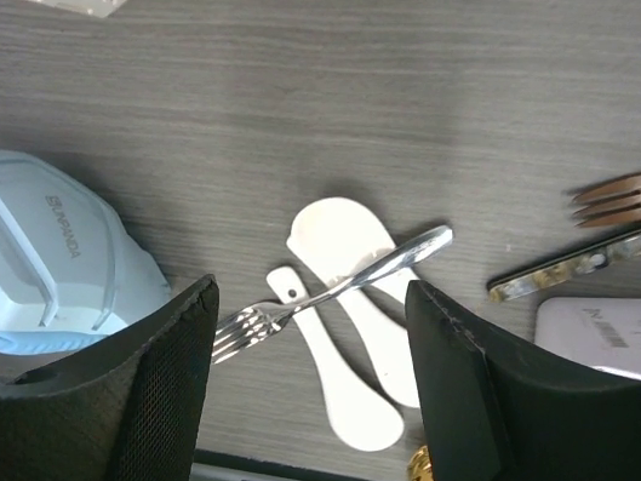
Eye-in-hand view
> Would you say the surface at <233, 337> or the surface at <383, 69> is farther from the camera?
The surface at <233, 337>, by depth.
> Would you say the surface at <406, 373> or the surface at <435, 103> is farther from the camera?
The surface at <406, 373>, by depth.
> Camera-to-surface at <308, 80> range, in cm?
It's roughly 24.8 cm from the lens.
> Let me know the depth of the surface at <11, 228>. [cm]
That's 21.9 cm.
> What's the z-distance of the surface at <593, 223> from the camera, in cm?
It's 24.1 cm away.
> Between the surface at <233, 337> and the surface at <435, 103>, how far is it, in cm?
Estimated: 18.4 cm.
